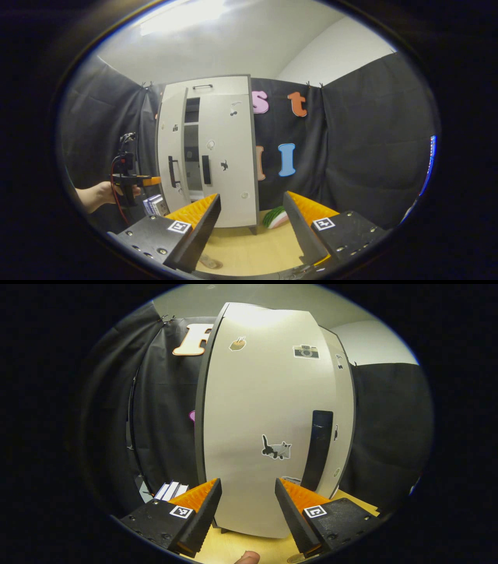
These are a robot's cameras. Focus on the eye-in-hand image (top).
farther item, the cabinet at x=210, y=84 vs the surface at x=284, y=122 ... The surface at x=284, y=122.
camera depth of the surface at x=298, y=162 ... 1.00 m.
d_depth(the surface at x=313, y=108, the surface at x=245, y=182) ... 0.51 m.
